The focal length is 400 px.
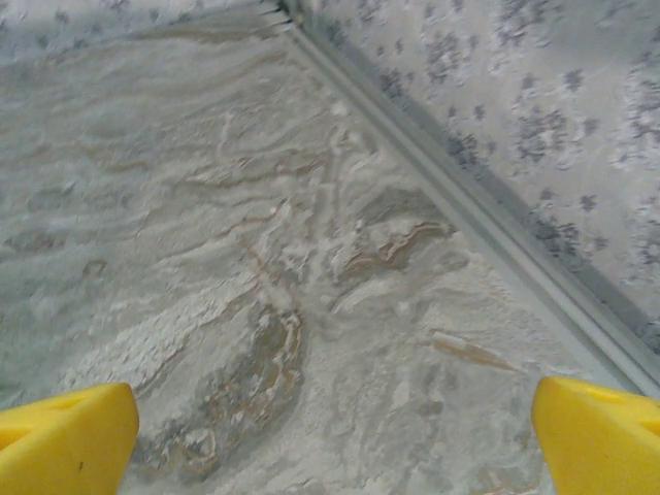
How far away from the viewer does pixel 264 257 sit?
0.890 ft

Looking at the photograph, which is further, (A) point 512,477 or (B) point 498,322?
(B) point 498,322

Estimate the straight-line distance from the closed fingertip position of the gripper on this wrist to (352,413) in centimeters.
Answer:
13.7

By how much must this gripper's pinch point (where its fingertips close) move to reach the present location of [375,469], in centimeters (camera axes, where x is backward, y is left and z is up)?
(-11.0, -2.2, -7.7)

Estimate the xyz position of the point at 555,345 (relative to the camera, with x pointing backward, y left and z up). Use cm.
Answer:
(-24.3, -13.6, -6.0)

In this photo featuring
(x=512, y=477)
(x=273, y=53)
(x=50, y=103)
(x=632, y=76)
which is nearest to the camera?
(x=512, y=477)

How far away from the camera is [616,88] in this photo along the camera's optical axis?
23.8 cm

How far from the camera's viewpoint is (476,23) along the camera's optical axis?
0.304 meters

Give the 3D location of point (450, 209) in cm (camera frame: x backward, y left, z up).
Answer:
(-29.8, -8.8, 2.8)

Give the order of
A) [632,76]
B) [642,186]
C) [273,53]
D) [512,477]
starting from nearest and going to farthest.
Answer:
[512,477] → [632,76] → [642,186] → [273,53]

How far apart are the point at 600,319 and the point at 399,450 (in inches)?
6.52

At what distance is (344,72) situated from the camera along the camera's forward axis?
41.8 centimetres

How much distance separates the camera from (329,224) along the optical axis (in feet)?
0.944

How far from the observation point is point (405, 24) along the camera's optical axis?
0.371 m

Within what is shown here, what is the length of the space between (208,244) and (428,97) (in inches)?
10.00

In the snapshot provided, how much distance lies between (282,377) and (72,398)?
0.153m

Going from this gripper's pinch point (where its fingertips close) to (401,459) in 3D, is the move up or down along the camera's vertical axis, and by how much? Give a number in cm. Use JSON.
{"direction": "down", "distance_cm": 7.4}

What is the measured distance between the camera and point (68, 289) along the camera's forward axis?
254 millimetres

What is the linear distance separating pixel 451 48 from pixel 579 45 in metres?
0.114

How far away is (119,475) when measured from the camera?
0.088 m

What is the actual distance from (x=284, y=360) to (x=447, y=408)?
0.095 meters

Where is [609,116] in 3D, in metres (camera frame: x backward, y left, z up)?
(-0.248, -0.173, 0.082)

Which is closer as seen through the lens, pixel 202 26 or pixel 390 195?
pixel 390 195

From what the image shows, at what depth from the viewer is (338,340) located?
0.241 metres

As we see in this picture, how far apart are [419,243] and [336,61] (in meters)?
0.264

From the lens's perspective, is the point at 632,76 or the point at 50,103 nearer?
the point at 632,76

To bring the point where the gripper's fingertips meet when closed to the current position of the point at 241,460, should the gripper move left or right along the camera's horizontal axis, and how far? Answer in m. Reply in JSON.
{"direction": "left", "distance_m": 0.047}
